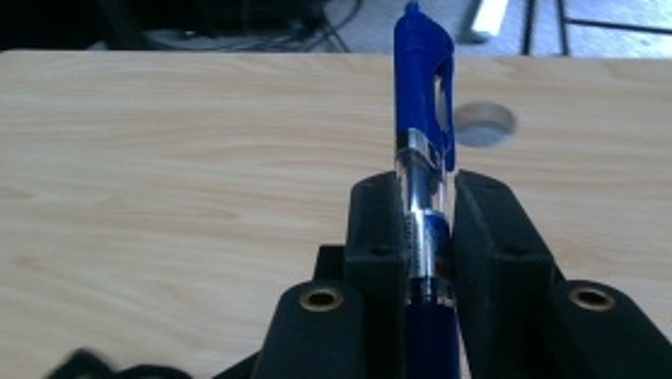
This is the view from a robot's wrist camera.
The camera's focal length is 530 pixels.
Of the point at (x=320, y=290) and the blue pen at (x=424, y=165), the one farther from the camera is the blue pen at (x=424, y=165).
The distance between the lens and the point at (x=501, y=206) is 88 mm.
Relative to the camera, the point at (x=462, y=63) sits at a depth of 412 mm.
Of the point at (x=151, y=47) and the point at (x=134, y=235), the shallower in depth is the point at (x=134, y=235).
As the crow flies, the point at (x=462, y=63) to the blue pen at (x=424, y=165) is 322 mm.
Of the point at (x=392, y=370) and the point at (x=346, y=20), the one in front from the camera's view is the point at (x=392, y=370).
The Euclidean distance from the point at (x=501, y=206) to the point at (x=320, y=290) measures 35 mm.
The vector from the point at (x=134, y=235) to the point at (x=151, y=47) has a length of 1334 mm.
